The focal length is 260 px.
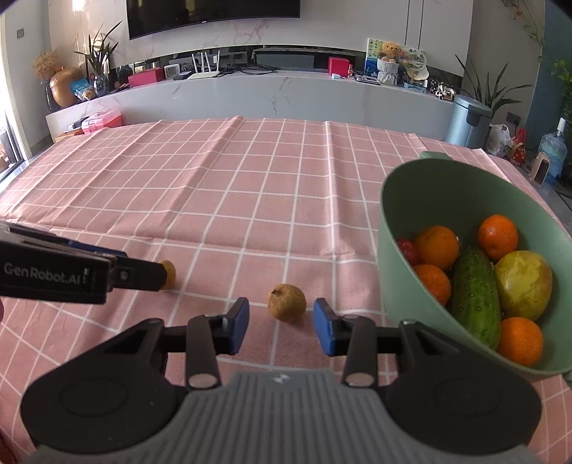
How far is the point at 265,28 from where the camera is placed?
133.2 centimetres

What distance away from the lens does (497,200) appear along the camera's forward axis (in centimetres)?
19.1

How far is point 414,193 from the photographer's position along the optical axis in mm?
198

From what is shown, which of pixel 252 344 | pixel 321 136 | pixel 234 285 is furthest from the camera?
pixel 321 136

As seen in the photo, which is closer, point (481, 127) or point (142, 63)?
point (481, 127)

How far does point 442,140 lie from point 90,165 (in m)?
1.857

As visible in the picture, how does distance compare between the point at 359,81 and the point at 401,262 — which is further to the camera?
the point at 359,81

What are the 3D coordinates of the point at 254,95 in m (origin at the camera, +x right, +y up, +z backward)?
(-0.170, 0.883, -1.456)

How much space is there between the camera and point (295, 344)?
16.8cm

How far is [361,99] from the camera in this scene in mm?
1391

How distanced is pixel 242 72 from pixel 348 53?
71.7 centimetres

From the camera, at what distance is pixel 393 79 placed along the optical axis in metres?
1.371

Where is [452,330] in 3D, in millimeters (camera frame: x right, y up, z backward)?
(71, -38, -91)

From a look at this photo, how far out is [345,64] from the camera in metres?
1.361

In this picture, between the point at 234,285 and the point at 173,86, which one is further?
the point at 173,86

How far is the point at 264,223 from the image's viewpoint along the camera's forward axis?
9.97 inches

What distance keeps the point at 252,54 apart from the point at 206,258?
5.997 feet

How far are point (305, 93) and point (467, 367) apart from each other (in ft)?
5.397

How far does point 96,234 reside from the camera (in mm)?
237

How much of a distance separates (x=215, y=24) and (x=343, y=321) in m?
1.969

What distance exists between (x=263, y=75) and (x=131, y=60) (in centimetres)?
115.6

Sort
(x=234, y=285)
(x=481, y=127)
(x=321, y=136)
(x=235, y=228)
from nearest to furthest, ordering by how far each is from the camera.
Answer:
(x=234, y=285)
(x=235, y=228)
(x=321, y=136)
(x=481, y=127)

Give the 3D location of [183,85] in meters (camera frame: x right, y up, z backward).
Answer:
(-0.633, 0.994, -1.420)
